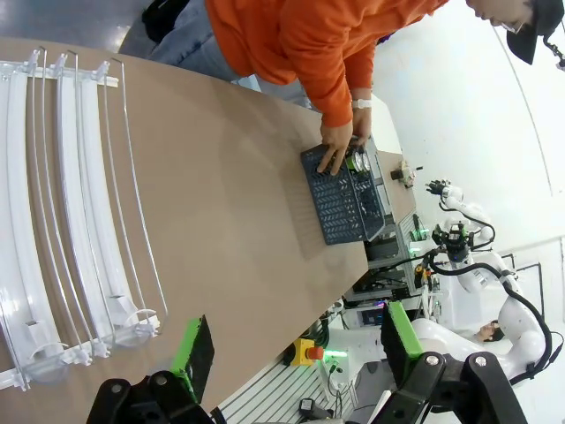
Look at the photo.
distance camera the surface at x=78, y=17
116.4 cm

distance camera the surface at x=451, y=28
326.9 cm

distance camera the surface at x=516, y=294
81.1 cm

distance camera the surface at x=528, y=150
300.5 cm

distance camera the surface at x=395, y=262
244.6 cm

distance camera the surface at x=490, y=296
237.7 cm

